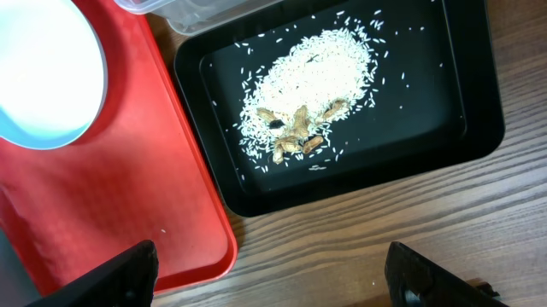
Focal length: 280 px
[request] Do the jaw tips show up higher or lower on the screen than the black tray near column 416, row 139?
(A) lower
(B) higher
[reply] A
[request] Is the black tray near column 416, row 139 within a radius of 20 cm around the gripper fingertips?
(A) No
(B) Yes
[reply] A
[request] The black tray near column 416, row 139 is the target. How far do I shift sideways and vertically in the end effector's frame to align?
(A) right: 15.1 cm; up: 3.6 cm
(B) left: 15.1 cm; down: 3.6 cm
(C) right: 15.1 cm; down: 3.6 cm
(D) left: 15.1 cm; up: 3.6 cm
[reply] C
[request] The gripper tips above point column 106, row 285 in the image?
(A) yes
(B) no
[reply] A
